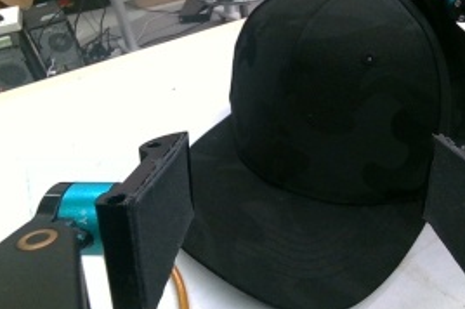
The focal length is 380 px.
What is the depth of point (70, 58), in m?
1.539
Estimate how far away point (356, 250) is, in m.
0.220
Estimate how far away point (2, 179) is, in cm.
30.4
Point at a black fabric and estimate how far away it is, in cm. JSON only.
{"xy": [309, 165], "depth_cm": 24.4}
